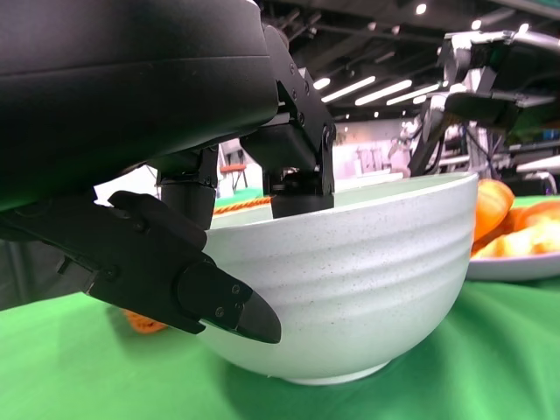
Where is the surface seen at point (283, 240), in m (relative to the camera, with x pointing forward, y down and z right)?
(0.105, 0.009, -0.001)

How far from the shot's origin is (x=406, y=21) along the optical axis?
198.91 inches

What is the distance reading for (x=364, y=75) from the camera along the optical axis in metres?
5.749

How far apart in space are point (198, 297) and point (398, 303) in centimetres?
7.0

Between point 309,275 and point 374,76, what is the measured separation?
6.280 metres

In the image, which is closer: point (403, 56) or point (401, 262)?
point (401, 262)

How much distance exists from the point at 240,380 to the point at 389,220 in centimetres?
14.9

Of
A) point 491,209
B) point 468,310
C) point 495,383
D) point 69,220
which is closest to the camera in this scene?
point 69,220

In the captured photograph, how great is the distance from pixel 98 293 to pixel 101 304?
1.297 ft

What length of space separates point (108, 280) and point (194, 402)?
0.155m

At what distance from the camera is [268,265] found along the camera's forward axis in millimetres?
107

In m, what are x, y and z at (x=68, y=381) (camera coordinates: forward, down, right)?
(0.239, 0.120, -0.154)

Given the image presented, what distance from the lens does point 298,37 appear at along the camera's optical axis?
5.090 metres

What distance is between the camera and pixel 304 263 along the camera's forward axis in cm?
10.6

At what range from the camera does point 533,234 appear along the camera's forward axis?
11.04 inches

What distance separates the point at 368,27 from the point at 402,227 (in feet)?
18.901

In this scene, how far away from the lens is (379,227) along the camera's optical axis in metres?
0.106

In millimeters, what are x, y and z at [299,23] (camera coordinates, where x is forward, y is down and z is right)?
(4706, -2595, 193)

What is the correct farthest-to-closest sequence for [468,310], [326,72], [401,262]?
[326,72], [468,310], [401,262]

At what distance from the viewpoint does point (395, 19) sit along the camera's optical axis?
4951mm

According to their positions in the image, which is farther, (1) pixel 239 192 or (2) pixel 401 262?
(1) pixel 239 192

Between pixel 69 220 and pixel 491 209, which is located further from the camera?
pixel 491 209

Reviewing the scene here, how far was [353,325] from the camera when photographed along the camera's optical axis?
4.47 inches
